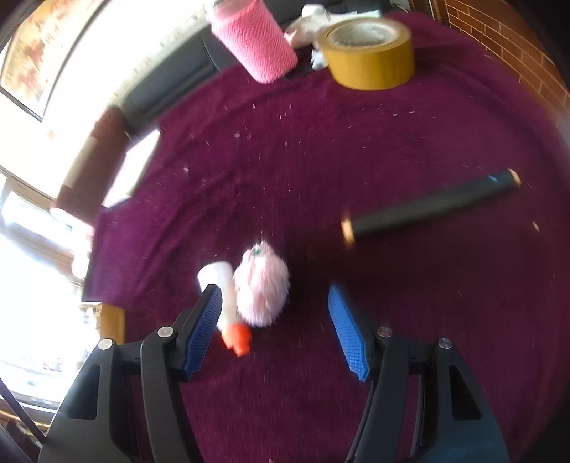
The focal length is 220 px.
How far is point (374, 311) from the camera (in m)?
0.122
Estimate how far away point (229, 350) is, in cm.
16.0
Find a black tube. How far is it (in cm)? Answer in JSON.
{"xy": [444, 201], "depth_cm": 11.1}
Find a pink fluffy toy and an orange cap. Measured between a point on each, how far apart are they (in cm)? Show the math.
Pink fluffy toy: pixel (262, 275), depth ≈ 13.7 cm
Orange cap: pixel (236, 336), depth ≈ 14.3 cm
Difference across the image ≈ 5.1 cm
Depth difference = 14.3 − 13.7 = 0.6 cm
Distance = √(difference across the image² + depth difference²) = √(5.1² + 0.6²) = 5.1 cm
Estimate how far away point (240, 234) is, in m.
0.196
